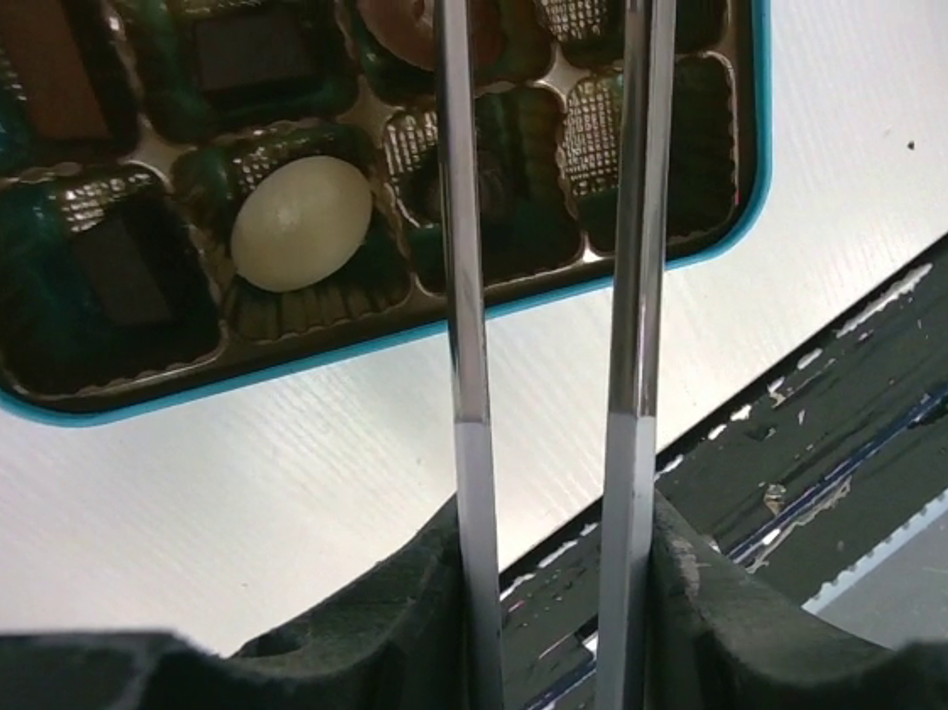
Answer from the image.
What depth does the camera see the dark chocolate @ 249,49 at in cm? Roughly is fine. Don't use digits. sixteen centimetres
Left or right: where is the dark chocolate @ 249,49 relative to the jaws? left
